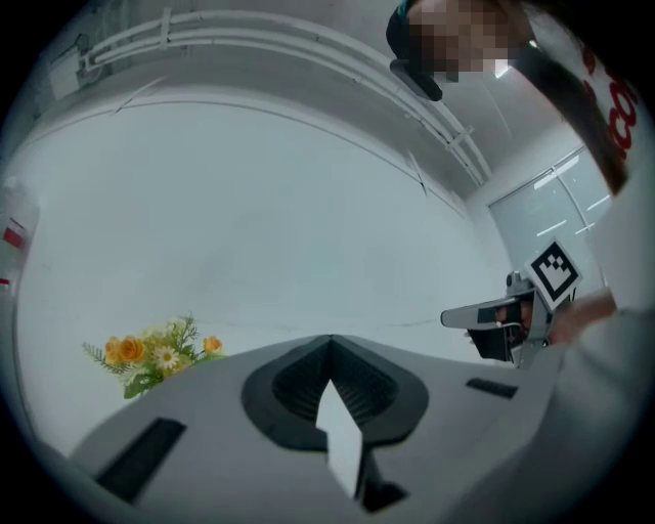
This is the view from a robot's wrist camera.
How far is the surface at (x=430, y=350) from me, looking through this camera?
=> 21.7 in
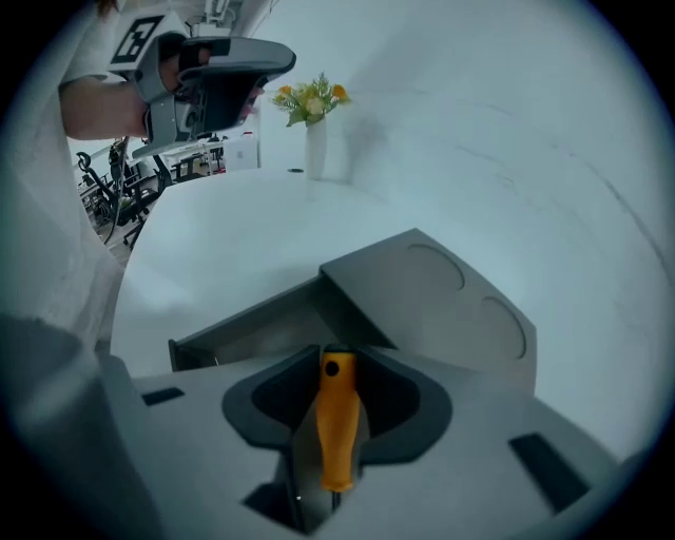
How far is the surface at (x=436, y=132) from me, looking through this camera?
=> 10.2 in
